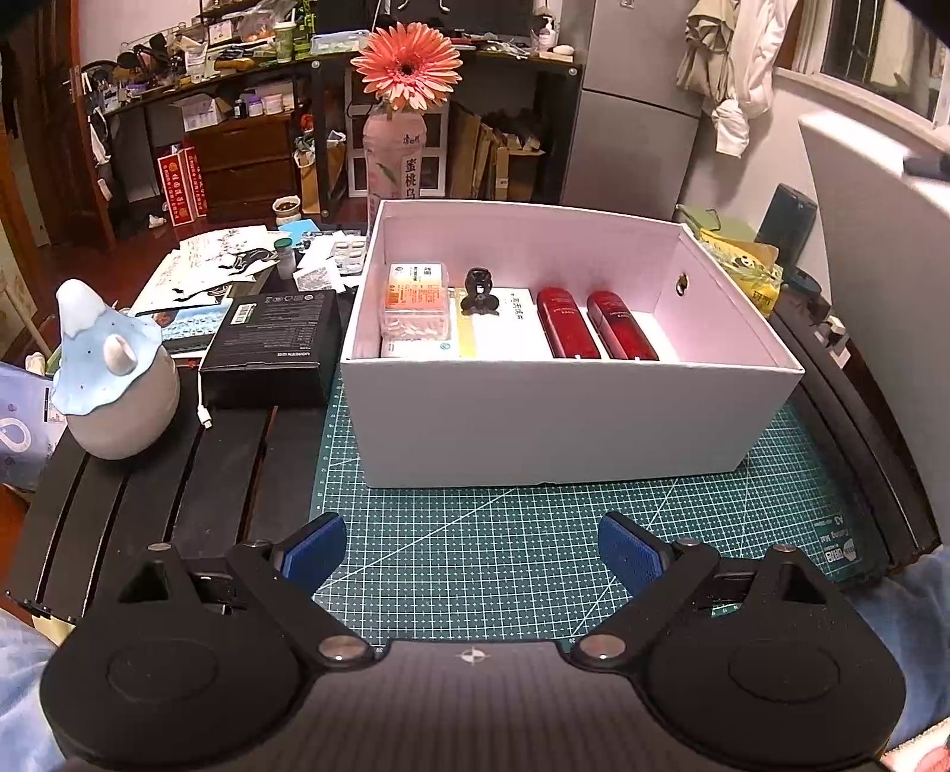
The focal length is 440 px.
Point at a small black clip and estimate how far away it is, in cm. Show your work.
Location: (480, 291)
Endpoints: (479, 267), (479, 314)
Span in pixels = 314 − 267 = 47 px
Actual span ≈ 4.2 cm
Distance from the camera = focal length × actual span / span in pixels = 440 × 4.2 / 47 = 39.3 cm
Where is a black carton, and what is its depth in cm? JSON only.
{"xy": [274, 345], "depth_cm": 31.1}
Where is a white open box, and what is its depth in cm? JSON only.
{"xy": [553, 416], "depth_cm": 24.4}
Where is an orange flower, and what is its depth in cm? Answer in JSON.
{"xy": [408, 67], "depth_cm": 30.8}
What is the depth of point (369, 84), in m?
0.29
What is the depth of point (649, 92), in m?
1.21
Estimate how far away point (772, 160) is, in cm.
102.8
